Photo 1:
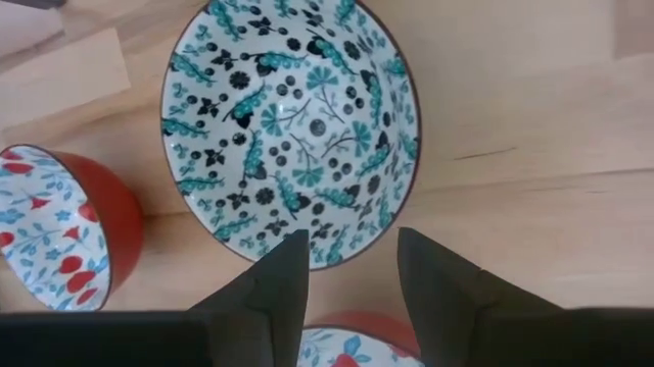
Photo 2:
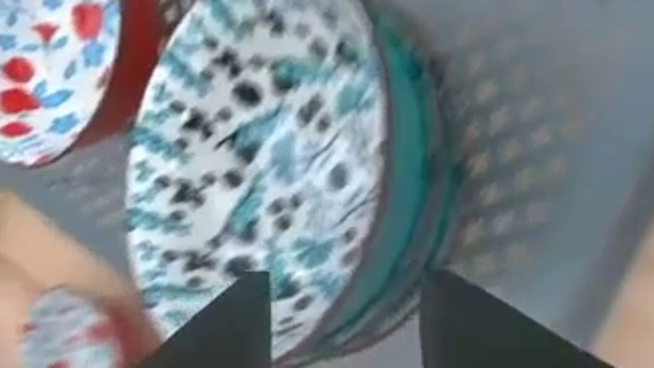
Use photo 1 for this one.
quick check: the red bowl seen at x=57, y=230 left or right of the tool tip left
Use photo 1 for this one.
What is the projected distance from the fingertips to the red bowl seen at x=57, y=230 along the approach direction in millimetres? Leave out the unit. 134
